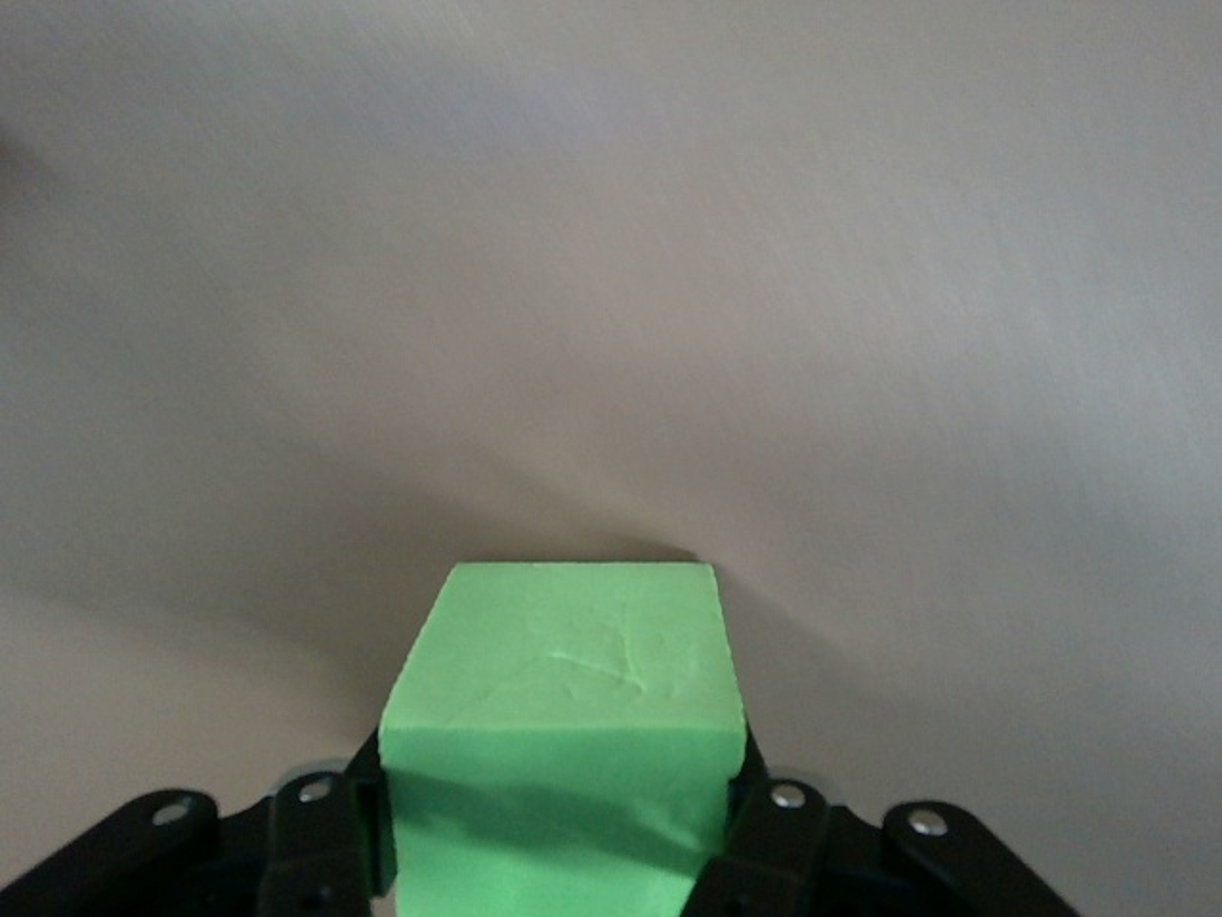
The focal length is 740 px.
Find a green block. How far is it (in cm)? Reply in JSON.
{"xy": [562, 736], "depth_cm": 11.7}
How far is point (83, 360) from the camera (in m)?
0.159
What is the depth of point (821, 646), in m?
0.179
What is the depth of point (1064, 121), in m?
0.142
